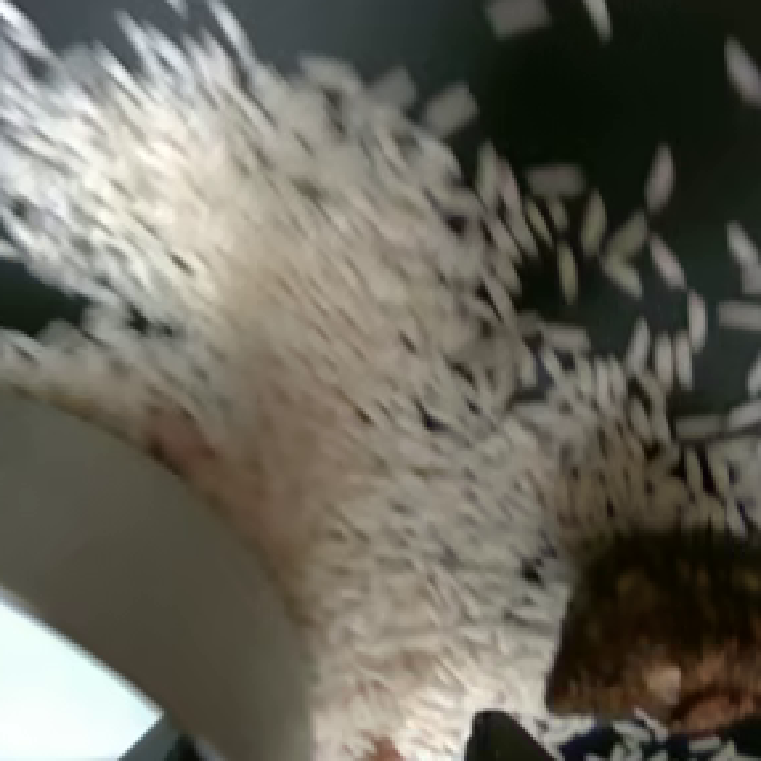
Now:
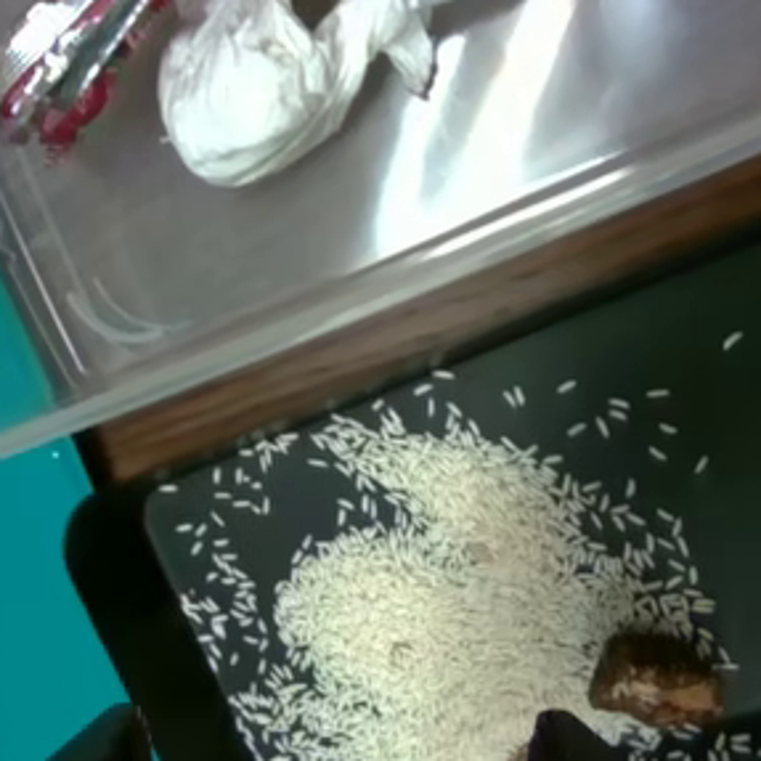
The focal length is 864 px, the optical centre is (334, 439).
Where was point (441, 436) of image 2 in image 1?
[137, 59]
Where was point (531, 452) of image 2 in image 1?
[393, 100]
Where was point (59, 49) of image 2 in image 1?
out of view
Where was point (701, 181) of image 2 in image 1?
out of view
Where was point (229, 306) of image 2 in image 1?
out of view
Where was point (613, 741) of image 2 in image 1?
[583, 729]
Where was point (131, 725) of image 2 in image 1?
on the gripper
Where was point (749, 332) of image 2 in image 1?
out of view
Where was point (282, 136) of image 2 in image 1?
out of view
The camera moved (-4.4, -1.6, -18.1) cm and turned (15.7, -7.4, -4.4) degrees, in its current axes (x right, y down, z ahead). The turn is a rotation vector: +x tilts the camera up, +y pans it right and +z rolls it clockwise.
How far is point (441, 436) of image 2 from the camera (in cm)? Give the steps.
Same point in image 1: (137, 59)
Lens distortion: small
Without the rotation = (137, 59) rotated by (-15.7, 7.4, 4.4) degrees = (281, 313)
Disparity in x = 281 − 441 = -160 px
Pixels from centre = 281 − 334 = -53 px
Depth = (focal length × move right − pixels from centre × move ahead) ÷ disparity = (864 × (-4.4) − (-53) × (-18.1)) ÷ (-160) = (-3801.6 − 959.3) ÷ (-160) = -4760.9 ÷ (-160) = 29.8 cm
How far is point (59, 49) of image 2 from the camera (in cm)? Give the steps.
Same point in image 1: out of view, so can't triangulate
Depth by eye ≈ 23.4 cm
